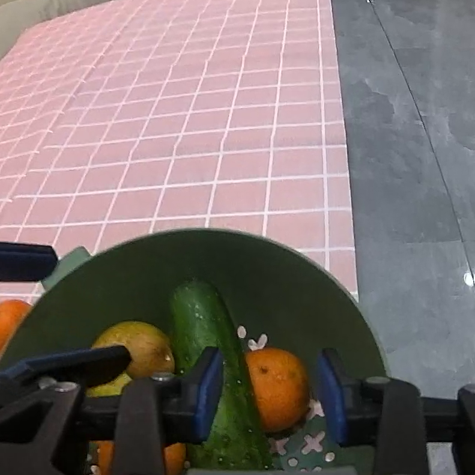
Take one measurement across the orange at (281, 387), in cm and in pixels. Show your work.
True size ≈ 4.5 cm
Opposite edges: (272, 347), (291, 427)
Size in the image = √((291 − 272)² + (427 − 347)²) = 82 px
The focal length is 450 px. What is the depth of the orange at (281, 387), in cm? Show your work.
Depth = focal length × true size / size in the image = 450 × 4.5 / 82 = 24.7 cm
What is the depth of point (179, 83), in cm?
51.0
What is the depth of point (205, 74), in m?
0.515
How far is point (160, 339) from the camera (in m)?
0.234
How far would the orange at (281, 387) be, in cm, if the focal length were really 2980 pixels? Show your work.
Depth = focal length × true size / size in the image = 2980 × 4.5 / 82 = 163.5 cm
